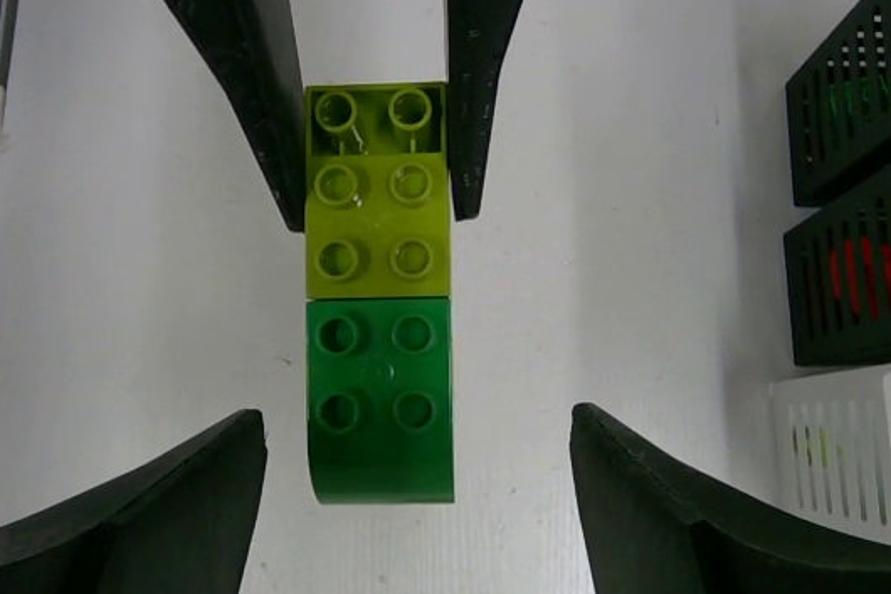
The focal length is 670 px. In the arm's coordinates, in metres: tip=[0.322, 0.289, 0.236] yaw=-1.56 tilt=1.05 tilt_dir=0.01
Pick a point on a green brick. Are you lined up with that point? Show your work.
Green brick: at (379, 355)
Where the gripper would land if lowered straight down: (417, 422)
Offset right in the picture ≈ -0.008 m
Offset up in the picture ≈ 0.014 m
Picture right, in the arm's axes = (cos(yaw), sin(yaw)) = (cos(-1.56), sin(-1.56)) = (0.011, -1.000)
Picture up, in the arm's axes = (-sin(yaw), cos(yaw)) = (1.000, 0.011)
Move = offset right × picture right + offset up × picture up = -0.008 × (0.011, -1.000) + 0.014 × (1.000, 0.011) = (0.014, 0.008) m
New position = tip + move = (0.322, 0.289) + (0.014, 0.008) = (0.336, 0.297) m
Length of the move = √(0.014² + 0.008²) = 0.016 m
Lined up (within 0.02 m)? 0.016 < 0.02, so yes
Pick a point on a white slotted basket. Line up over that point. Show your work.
White slotted basket: at (876, 456)
Where the gripper would land if lowered straight down: (417, 422)
Offset right in the picture ≈ 0.179 m
Offset up in the picture ≈ -0.010 m
Picture right, in the arm's axes = (cos(yaw), sin(yaw)) = (cos(-1.56), sin(-1.56)) = (0.011, -1.000)
Picture up, in the arm's axes = (-sin(yaw), cos(yaw)) = (1.000, 0.011)
Move = offset right × picture right + offset up × picture up = 0.179 × (0.011, -1.000) + (-0.010) × (1.000, 0.011) = (-0.008, -0.179) m
New position = tip + move = (0.322, 0.289) + (-0.008, -0.179) = (0.314, 0.110) m
Length of the move = √((-0.008)² + (-0.179)²) = 0.179 m
Lined up before moving (within 0.02 m)? 0.179 ≥ 0.02, so no
